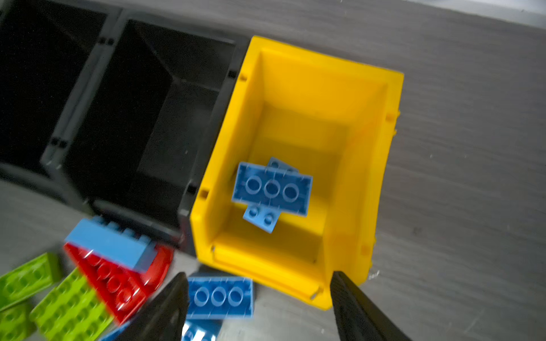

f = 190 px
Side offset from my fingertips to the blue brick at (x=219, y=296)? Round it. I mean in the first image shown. 0.04 m to the left
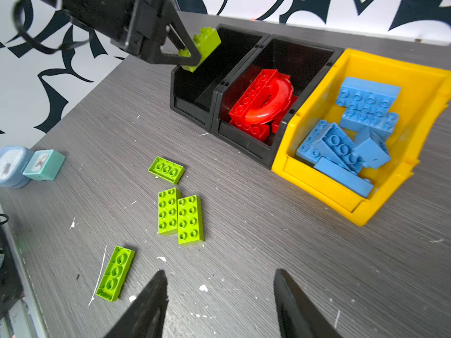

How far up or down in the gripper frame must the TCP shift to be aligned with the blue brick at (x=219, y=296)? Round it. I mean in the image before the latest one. 0.09 m down
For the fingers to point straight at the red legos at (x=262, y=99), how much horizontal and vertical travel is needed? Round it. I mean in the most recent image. 0.07 m to the right / 0.05 m up
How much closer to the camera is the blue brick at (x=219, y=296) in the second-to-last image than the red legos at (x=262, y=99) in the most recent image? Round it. 0.13 m
